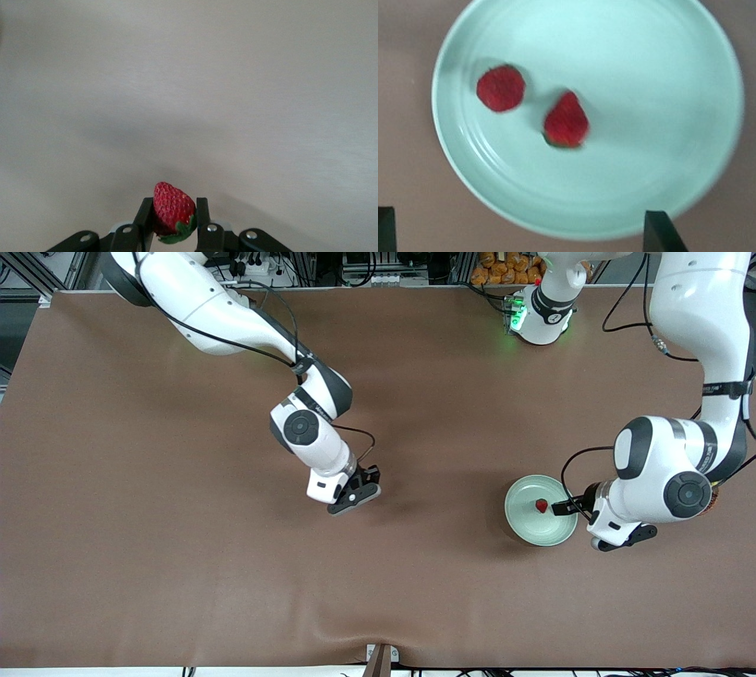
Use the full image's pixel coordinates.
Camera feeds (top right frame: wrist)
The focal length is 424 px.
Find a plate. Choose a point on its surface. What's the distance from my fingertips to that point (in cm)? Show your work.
Where the fingertips would meet: at (520, 234), depth ≈ 16.4 cm
Plate: at (651, 26), depth ≈ 27.0 cm
Forward = object depth − fingertip depth = 27.0 − 16.4 = 10.6 cm
Right of the fingertips ≈ 7.7 cm
Down from the fingertips ≈ -9.3 cm
Distance = √(forward² + right² + down²) = √(10.6² + 7.7² + (-9.3)²) = 16.1 cm
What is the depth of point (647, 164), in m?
0.30
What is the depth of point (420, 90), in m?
0.31
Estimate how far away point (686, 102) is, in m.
0.28
